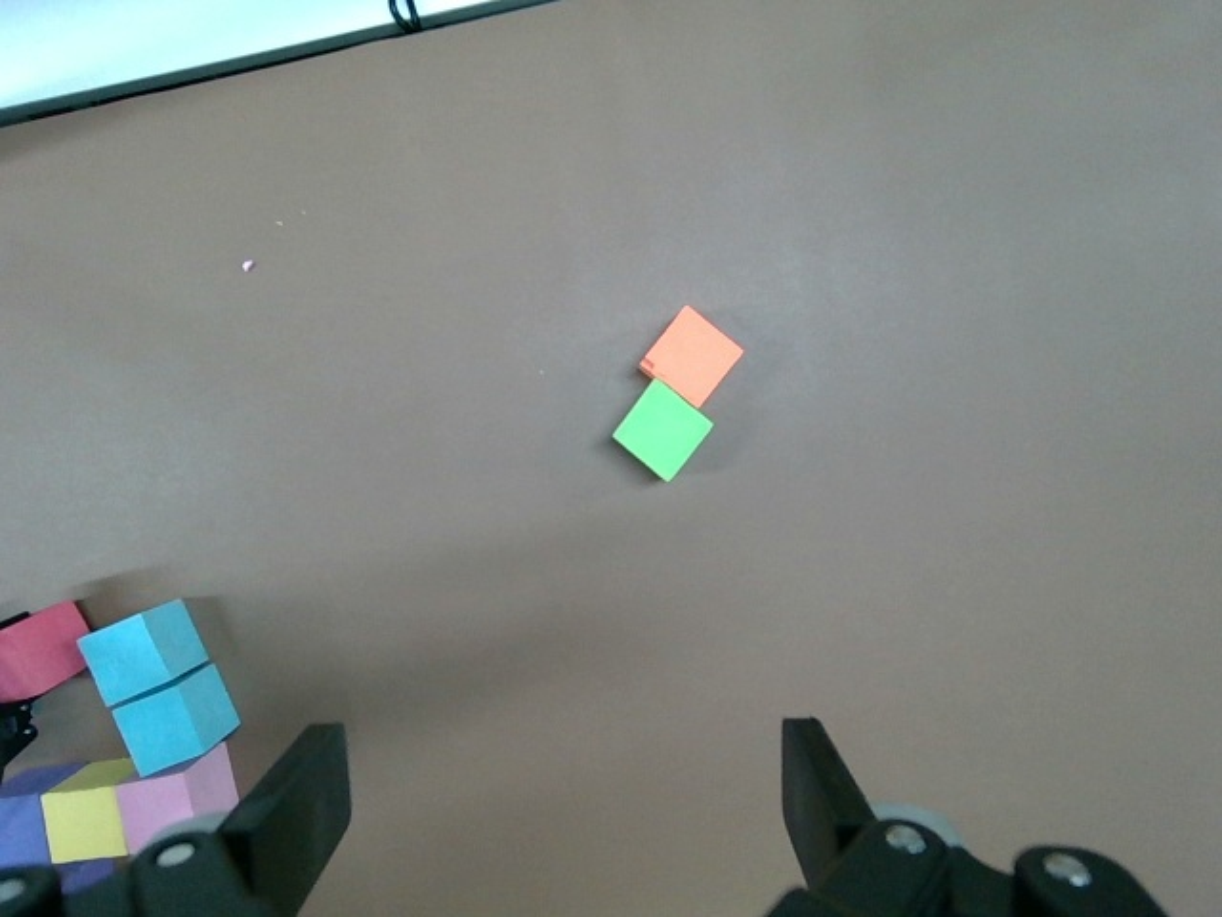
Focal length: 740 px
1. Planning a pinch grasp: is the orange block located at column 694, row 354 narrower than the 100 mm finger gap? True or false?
true
